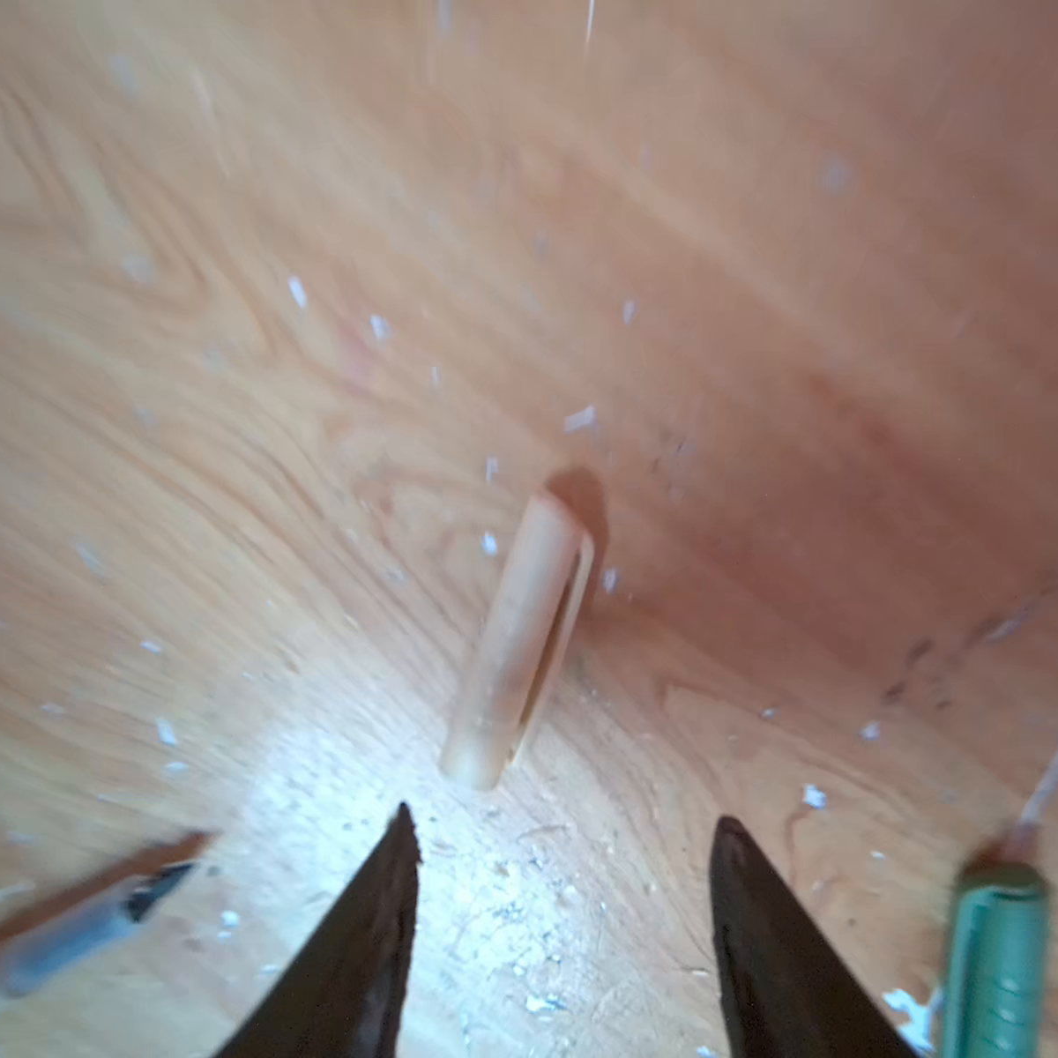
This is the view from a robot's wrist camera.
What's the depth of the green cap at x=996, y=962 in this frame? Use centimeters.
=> It's 12.5 centimeters away.
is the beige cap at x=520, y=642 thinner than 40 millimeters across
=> yes
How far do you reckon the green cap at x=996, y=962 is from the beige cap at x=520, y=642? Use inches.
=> Around 4.7 inches.
